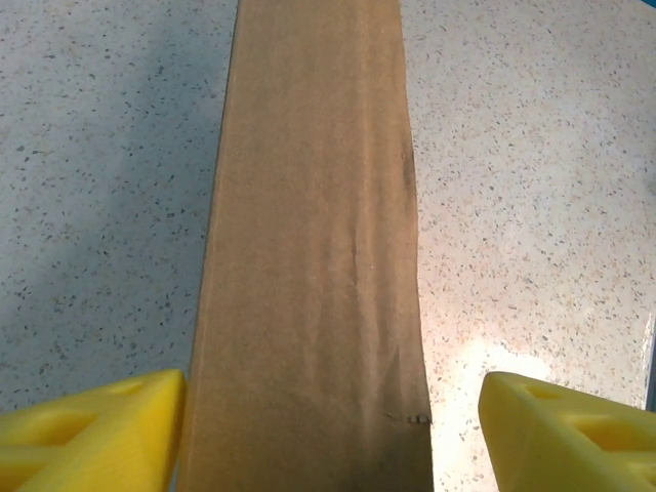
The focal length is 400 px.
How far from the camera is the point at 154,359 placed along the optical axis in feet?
0.744

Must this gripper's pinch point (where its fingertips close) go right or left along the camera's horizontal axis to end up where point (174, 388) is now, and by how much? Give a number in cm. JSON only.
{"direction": "left", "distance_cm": 3.5}

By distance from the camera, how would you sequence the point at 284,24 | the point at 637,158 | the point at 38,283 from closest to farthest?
the point at 284,24
the point at 38,283
the point at 637,158

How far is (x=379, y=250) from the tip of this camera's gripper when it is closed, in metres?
0.036

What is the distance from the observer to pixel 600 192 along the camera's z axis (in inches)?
13.07

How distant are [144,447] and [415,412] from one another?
0.187ft

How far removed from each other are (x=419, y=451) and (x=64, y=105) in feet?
1.011

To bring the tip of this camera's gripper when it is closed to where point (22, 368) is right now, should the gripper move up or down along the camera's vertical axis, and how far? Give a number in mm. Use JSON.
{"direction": "down", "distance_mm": 32}

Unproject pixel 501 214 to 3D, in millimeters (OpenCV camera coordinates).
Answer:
(134, -24, 306)

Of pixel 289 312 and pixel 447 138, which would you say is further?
pixel 447 138

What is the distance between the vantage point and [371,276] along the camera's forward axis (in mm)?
98

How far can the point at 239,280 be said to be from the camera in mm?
97

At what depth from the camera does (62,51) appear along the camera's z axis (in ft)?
0.940

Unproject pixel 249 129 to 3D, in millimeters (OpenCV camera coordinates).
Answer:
(-21, -31, 108)

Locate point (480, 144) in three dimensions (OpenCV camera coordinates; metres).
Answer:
(0.125, -0.084, 0.327)

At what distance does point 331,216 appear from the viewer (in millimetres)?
102

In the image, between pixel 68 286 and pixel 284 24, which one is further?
pixel 68 286

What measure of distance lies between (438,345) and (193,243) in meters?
0.171

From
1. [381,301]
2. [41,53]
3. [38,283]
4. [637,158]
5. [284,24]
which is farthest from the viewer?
[637,158]

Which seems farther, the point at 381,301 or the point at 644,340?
the point at 644,340

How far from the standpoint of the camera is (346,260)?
0.326 feet

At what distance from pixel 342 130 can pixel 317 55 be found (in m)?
0.030

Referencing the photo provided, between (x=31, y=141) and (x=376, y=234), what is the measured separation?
0.878ft

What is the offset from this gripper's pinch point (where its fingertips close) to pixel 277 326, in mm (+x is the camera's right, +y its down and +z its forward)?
(-13, -15, 2)

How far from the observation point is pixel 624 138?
36.1cm

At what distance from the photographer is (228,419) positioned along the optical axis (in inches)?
3.43

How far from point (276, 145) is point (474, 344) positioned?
21.3 cm
